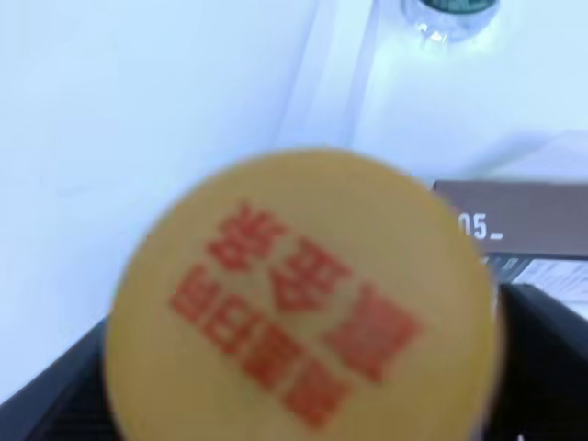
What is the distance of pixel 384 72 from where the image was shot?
343 mm

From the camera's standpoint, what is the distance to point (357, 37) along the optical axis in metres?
0.246

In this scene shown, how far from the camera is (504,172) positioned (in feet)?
1.005

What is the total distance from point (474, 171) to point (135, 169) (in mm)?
193

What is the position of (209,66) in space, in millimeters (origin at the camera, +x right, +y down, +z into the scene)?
(-52, -100, 352)

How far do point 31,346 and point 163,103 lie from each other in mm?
157

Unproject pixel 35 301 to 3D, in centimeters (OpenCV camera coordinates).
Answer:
(-13.2, 4.0, 28.8)

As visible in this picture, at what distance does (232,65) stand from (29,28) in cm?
14.3

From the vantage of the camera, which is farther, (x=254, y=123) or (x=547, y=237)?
(x=254, y=123)

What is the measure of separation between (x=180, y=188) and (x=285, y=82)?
0.095 meters

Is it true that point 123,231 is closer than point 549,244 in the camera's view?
No

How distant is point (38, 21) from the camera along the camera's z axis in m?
0.375

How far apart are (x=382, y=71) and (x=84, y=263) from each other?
20.8 centimetres

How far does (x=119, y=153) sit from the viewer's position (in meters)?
0.326

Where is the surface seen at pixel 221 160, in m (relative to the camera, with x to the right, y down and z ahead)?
(-0.041, -0.037, 0.320)

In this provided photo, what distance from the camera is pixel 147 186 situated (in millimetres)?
315

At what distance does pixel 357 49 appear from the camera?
243mm

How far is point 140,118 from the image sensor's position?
13.25 inches

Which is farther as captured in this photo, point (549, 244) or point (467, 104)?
point (467, 104)

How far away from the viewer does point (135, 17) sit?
1.225 feet

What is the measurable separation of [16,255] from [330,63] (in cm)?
19.5
